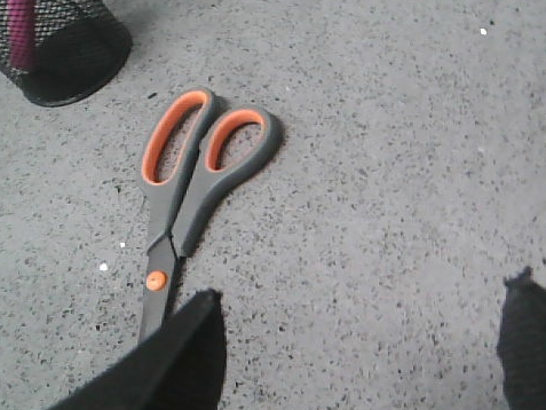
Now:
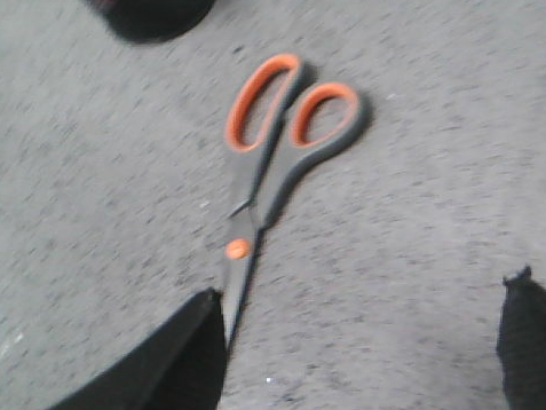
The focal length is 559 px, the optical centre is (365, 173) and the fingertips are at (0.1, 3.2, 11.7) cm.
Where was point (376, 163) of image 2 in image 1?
[291, 177]
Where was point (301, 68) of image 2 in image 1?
[212, 100]
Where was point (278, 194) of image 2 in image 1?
[195, 221]
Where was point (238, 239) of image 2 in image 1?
[155, 271]
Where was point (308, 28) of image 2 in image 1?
[219, 66]
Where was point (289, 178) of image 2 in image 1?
[205, 203]
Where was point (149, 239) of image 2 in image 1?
[67, 289]
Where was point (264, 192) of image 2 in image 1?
[180, 222]
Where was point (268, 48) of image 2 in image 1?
[182, 89]
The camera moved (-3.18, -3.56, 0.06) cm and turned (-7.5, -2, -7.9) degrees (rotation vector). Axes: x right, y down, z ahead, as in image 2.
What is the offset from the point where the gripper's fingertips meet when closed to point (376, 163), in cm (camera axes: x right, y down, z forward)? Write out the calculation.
Same point in image 1: (291, 177)
Lens distortion: small
Without the rotation = (291, 177) rotated by (7.5, 2, 7.9) degrees = (315, 95)
Disparity in y = 95 − 163 = -68 px
Pixels from centre = 95 − 173 = -78 px
Depth = (focal length × move down − pixels from centre × move ahead) ÷ disparity = (559 × (-3.56) − (-78) × 0.06) ÷ (-68) = (-1990.04 − (-4.68)) ÷ (-68) = -1985.36 ÷ (-68) = 29.2 cm
Right of the camera = (x − centre x) × depth ÷ focal length = (376 − 365) × 29.2 ÷ 559 = 0.6 cm
Down from the camera = (y − centre y) × depth ÷ focal length = (163 − 173) × 29.2 ÷ 559 = -0.5 cm
Offset = (right, down, depth) − fingertips = (0.6, -0.5, 29.2) − (0.1, 3.2, 11.7) = (0.5, -3.7, 17.5) cm
Is that point where the fingertips would close? no
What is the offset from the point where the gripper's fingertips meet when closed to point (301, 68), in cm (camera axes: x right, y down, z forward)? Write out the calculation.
Same point in image 1: (212, 100)
Lens distortion: small
Without the rotation = (212, 100) rotated by (7.5, 2, 7.9) degrees = (245, 5)
Disparity in y = 5 − 68 = -63 px
Pixels from centre = 5 − 173 = -168 px
Depth = (focal length × move down − pixels from centre × move ahead) ÷ disparity = (559 × (-3.56) − (-168) × 0.06) ÷ (-63) = (-1990.04 − (-10.08)) ÷ (-63) = -1979.96 ÷ (-63) = 31.4 cm
Right of the camera = (x − centre x) × depth ÷ focal length = (301 − 365) × 31.4 ÷ 559 = -3.6 cm
Down from the camera = (y − centre y) × depth ÷ focal length = (68 − 173) × 31.4 ÷ 559 = -5.9 cm
Offset = (right, down, depth) − fingertips = (-3.6, -5.9, 31.4) − (0.1, 3.2, 11.7) = (-3.7, -9.1, 19.7) cm
Is that point where the fingertips would close? no
